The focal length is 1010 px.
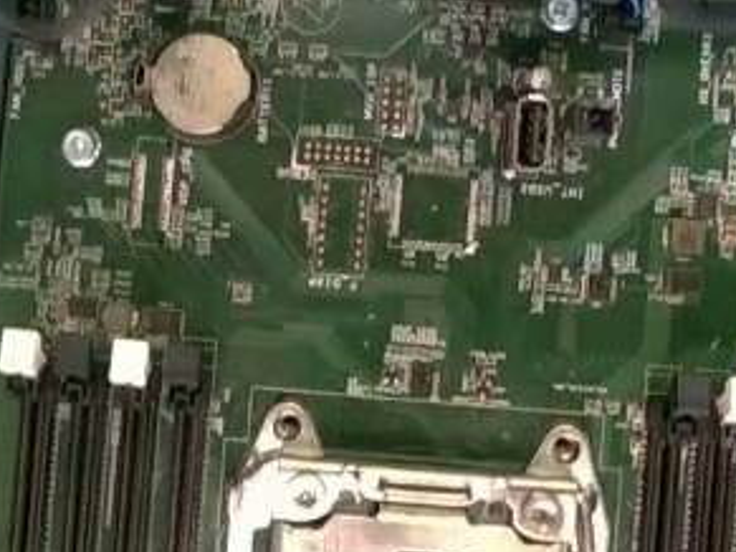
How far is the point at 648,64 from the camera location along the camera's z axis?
0.204 metres

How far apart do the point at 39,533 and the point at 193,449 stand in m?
0.035

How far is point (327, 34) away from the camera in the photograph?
0.666ft

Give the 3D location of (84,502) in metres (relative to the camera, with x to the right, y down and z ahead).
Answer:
(-0.057, 0.045, 0.202)

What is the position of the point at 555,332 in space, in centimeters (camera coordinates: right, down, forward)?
(3.8, 1.1, 20.5)

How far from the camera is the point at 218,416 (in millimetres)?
205

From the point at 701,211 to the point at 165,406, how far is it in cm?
11.5

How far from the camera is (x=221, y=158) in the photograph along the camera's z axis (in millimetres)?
204

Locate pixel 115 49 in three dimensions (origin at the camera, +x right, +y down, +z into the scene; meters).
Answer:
(-0.052, -0.046, 0.203)

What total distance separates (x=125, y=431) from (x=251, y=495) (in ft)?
0.092

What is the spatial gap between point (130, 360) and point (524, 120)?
0.088 m

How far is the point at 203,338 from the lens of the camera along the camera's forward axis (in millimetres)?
204

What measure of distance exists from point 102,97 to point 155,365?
56 millimetres

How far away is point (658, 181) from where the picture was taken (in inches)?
8.06

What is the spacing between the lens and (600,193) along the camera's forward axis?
0.672 feet

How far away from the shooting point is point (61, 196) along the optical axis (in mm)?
203

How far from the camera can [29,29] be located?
18.4 centimetres

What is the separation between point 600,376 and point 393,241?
0.050 m
